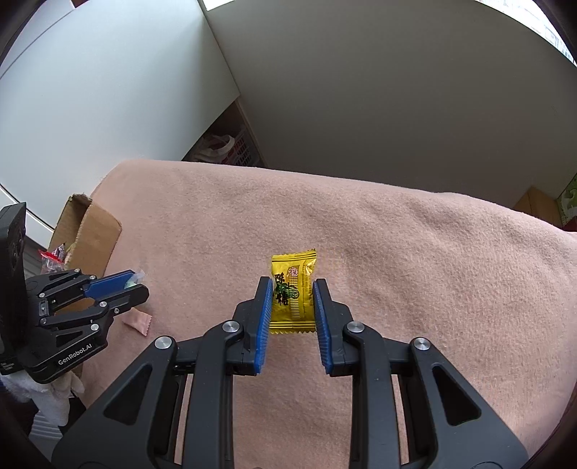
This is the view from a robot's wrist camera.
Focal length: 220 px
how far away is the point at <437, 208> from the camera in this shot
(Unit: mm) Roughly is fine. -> Around 149 mm
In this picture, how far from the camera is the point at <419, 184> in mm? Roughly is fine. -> Around 620 mm
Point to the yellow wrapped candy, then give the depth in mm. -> <293, 288>, 115 mm
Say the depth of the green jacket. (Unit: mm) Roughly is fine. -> I don't see any green jacket in this image.
